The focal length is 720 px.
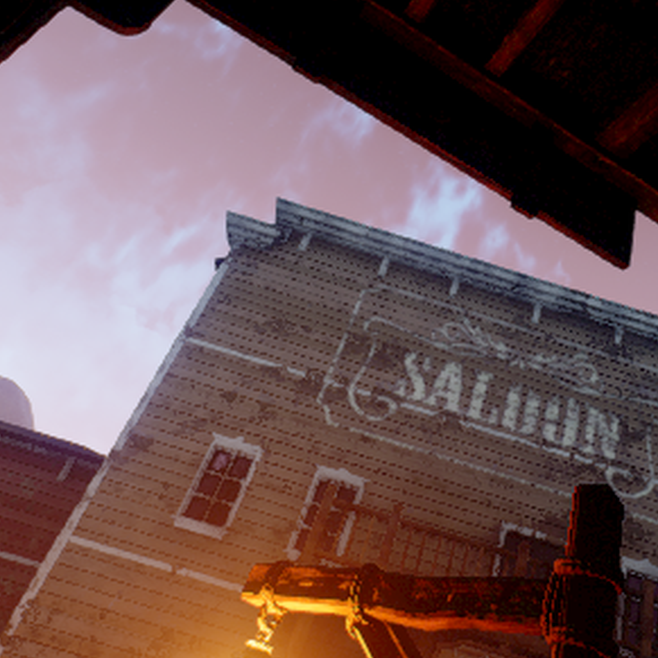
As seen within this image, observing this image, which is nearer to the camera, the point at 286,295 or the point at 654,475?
the point at 654,475

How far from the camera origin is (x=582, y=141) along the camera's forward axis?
9.30 ft

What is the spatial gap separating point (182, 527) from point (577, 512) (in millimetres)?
11942

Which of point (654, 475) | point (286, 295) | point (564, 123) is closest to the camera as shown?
point (564, 123)

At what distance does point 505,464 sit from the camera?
14.5 meters

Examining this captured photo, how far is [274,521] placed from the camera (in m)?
13.9

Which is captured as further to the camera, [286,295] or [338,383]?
[286,295]

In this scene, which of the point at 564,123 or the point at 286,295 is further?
the point at 286,295

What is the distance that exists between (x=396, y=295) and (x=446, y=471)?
416 centimetres

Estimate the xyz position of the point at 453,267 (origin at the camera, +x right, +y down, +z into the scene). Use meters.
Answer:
(2.95, -1.44, 16.68)

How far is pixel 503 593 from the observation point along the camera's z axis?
2654mm

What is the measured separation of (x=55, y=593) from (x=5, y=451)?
5188mm

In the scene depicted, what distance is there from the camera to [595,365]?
51.6 feet

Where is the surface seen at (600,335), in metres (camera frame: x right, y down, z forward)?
(6.31, 0.19, 16.10)

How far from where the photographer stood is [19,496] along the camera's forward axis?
56.2 ft

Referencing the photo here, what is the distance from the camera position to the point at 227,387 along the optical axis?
15.2m

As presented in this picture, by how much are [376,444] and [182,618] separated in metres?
4.22

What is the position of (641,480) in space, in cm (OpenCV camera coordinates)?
(639, 311, 1436)

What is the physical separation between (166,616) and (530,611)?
1162 centimetres

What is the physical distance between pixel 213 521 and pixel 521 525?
5.62 m

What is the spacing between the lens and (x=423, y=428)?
14853mm

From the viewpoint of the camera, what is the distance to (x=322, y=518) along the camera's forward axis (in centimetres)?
1074

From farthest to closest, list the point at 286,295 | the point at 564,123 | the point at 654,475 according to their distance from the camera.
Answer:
the point at 286,295 > the point at 654,475 > the point at 564,123
